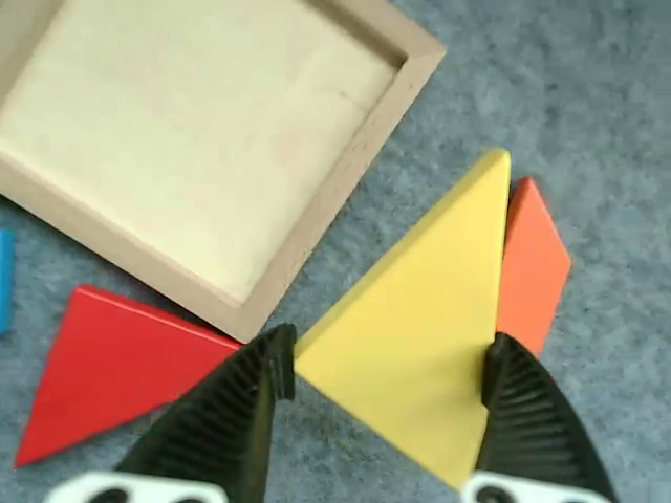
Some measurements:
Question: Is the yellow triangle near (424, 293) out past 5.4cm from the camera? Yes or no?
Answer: yes

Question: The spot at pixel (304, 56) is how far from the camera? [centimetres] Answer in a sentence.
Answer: The camera sees the spot at pixel (304, 56) at a depth of 16.2cm.

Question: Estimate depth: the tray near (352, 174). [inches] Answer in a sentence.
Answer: The tray near (352, 174) lies at roughly 6.3in from the camera.

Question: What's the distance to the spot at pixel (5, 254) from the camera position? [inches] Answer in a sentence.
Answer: In camera coordinates, the spot at pixel (5, 254) has a depth of 6.2in.

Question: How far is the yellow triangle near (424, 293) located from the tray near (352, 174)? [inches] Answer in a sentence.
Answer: In the real scene, the yellow triangle near (424, 293) and the tray near (352, 174) are separated by 2.4in, point to point.

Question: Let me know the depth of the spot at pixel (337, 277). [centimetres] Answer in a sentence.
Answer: Seen from the camera, the spot at pixel (337, 277) lies at a depth of 17.3cm.

